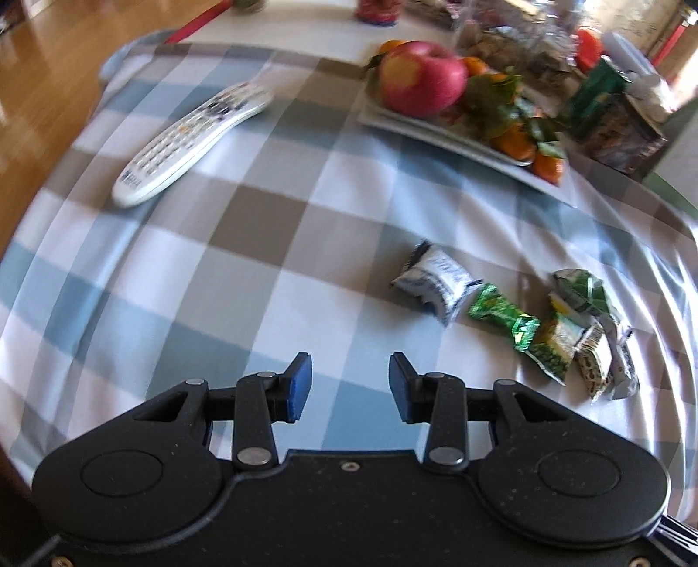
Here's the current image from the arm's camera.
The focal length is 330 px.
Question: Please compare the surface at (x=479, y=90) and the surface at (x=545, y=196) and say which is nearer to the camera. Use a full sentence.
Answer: Between the surface at (x=479, y=90) and the surface at (x=545, y=196), the one that comes first in depth is the surface at (x=479, y=90).

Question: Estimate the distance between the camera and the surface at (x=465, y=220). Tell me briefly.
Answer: The surface at (x=465, y=220) is at a depth of 27.1 centimeters.

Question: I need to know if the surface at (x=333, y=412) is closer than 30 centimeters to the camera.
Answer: yep

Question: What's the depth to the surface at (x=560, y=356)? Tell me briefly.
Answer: The depth of the surface at (x=560, y=356) is 21.9 centimeters.

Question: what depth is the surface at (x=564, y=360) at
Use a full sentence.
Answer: The estimated depth of the surface at (x=564, y=360) from the camera is 21.8 centimeters.

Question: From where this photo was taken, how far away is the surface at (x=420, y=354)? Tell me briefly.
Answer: The surface at (x=420, y=354) sits 22.4 centimeters from the camera.

